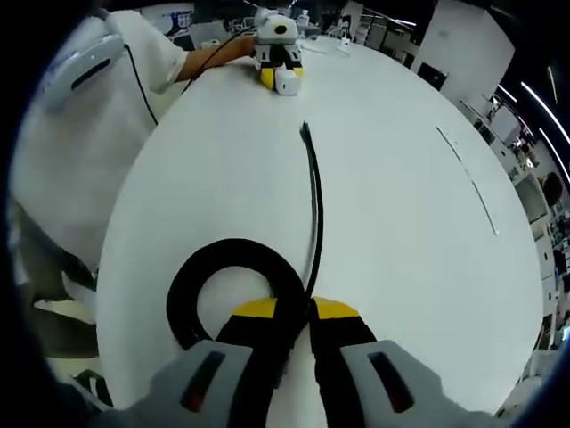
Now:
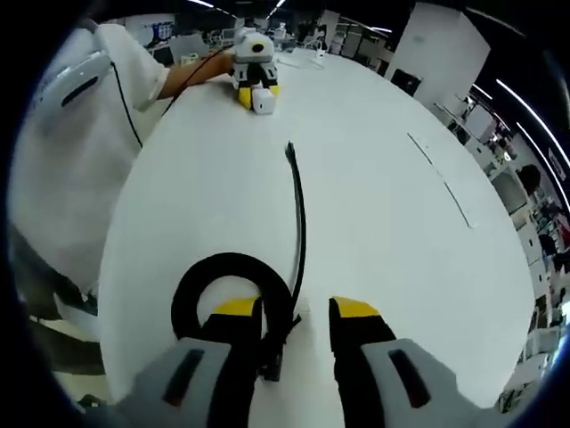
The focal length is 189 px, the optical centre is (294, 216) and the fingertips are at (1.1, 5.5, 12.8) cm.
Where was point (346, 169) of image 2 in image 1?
[371, 157]
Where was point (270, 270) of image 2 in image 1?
[281, 260]
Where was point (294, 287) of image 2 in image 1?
[308, 280]
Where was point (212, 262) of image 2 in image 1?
[217, 249]
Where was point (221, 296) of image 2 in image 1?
[226, 288]
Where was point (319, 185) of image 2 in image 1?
[340, 170]
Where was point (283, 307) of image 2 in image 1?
[295, 303]
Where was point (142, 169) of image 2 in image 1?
[155, 148]
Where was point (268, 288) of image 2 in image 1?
[278, 281]
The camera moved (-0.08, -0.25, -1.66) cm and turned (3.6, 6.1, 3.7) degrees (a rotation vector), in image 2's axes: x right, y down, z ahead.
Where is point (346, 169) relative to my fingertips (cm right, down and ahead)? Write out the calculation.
Same point in image 1: (371, 157)
Lens distortion: small
Without the rotation = (371, 157) rotated by (-3.6, -6.1, -3.7) degrees = (344, 168)
Disparity in x = 344 - 346 = -2 px, too small to triangulate
Depth by eye: about 25.1 cm
Right of the camera: about 7.3 cm
Down from the camera: about -6.6 cm
Offset = (right, down, depth) - fingertips = (7.3, -6.6, 25.1) - (1.1, 5.5, 12.8) = (6.2, -12.1, 12.3) cm
Is that point where the fingertips would close? no
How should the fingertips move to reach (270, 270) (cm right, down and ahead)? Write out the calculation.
Same point in image 1: (281, 260)
Lens distortion: small
Without the rotation = (281, 260) rotated by (-3.6, -6.1, -3.7) degrees = (264, 275)
Disparity in x = 264 - 270 = -6 px, too small to triangulate
Depth by eye: about 14.5 cm
Right of the camera: about -2.0 cm
Down from the camera: about 4.3 cm
Offset = (right, down, depth) - fingertips = (-2.0, 4.3, 14.5) - (1.1, 5.5, 12.8) = (-3.1, -1.2, 1.7) cm
Is that point where the fingertips would close? no
